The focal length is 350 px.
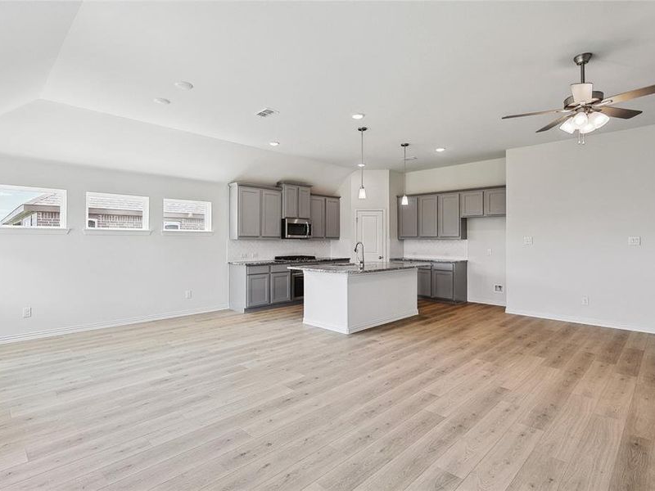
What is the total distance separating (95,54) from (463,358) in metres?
4.62

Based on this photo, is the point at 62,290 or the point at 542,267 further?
the point at 542,267

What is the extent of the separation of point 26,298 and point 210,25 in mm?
4358

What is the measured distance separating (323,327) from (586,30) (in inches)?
168

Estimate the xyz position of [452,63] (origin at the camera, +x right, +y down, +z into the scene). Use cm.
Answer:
(112, -164, 322)

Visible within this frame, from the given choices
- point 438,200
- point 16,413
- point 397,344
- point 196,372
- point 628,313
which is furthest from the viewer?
point 438,200

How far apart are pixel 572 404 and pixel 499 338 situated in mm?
1923

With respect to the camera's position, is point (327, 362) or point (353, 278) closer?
point (327, 362)

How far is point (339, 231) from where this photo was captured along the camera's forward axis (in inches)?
334

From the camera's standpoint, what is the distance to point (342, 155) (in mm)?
6644

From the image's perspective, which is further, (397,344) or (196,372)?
(397,344)

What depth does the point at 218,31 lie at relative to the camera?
2.65 m

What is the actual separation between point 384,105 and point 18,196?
16.1 feet

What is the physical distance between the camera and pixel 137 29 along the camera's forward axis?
2581 mm

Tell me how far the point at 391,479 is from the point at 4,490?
6.69 feet

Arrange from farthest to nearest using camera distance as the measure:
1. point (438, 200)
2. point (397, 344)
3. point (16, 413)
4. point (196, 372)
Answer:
point (438, 200) → point (397, 344) → point (196, 372) → point (16, 413)

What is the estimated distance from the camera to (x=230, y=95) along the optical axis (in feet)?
12.6

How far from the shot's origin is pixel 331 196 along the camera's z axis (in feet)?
27.3

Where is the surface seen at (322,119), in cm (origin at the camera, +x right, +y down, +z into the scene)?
(-7, -166, 468)

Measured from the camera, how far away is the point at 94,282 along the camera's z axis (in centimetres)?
512

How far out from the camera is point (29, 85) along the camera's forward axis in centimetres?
333

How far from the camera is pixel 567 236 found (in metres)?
5.76

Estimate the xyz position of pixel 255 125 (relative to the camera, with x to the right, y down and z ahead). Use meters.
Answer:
(-0.99, -1.66, 4.86)
